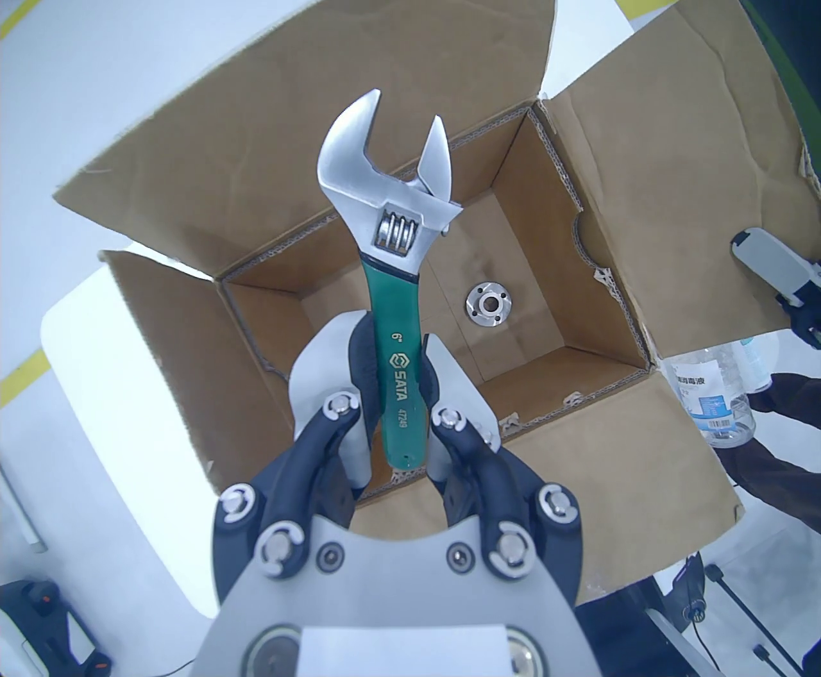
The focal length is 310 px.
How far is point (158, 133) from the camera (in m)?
0.153
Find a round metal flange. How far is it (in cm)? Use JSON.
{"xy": [489, 304], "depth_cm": 39.8}
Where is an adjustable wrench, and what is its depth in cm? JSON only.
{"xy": [385, 211], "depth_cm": 10.0}
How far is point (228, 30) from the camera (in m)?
0.972
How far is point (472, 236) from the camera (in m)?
0.396
